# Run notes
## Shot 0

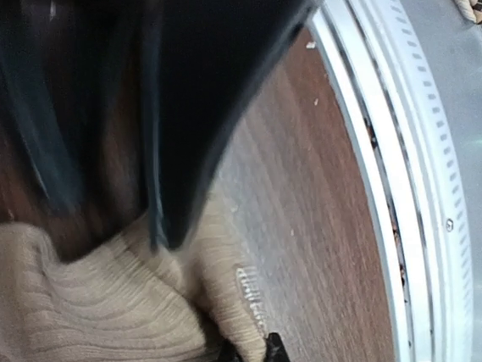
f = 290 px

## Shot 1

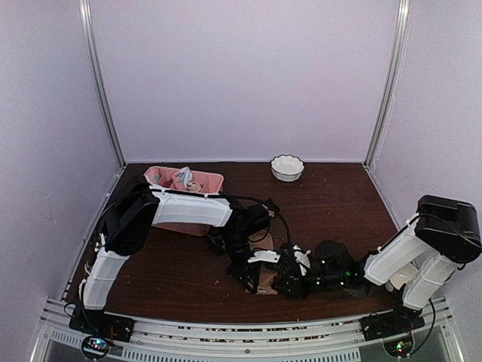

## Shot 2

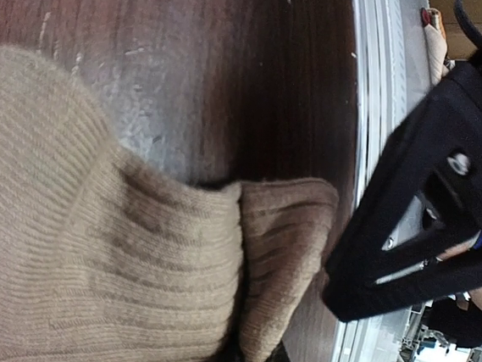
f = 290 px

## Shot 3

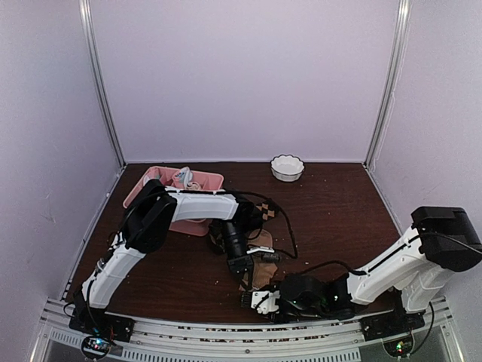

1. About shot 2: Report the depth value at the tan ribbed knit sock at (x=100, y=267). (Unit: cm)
5.3 centimetres.
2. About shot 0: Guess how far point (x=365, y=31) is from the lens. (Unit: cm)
15.8 centimetres.
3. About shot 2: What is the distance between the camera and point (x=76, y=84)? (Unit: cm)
4.9 centimetres.
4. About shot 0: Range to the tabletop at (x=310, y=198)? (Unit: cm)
12.1 centimetres.
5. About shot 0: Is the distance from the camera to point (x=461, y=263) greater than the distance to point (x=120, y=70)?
Yes.
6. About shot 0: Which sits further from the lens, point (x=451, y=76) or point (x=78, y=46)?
Point (x=451, y=76).
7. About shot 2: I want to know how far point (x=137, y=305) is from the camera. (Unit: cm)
5.8 centimetres.
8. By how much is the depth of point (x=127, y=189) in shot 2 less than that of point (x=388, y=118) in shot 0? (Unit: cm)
9.8 centimetres.
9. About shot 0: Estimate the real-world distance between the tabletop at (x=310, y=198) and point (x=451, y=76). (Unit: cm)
23.3 centimetres.
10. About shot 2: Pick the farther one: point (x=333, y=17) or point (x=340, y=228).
Point (x=340, y=228).
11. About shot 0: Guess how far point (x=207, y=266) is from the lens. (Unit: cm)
8.9 centimetres.
